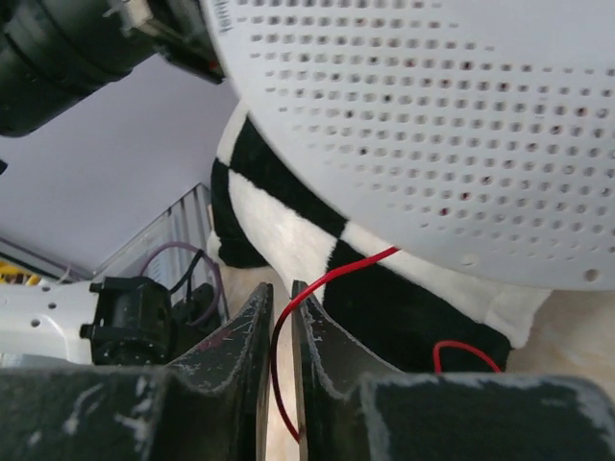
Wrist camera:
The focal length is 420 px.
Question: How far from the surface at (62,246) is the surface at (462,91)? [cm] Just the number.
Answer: 74.7

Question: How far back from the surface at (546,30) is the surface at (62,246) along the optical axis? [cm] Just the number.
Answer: 59.4

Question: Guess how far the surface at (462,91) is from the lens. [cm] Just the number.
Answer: 10.2

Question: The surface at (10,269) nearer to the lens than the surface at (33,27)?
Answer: no

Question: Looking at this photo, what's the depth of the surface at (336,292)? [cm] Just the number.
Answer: 24.8

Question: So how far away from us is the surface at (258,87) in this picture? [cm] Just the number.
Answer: 11.0

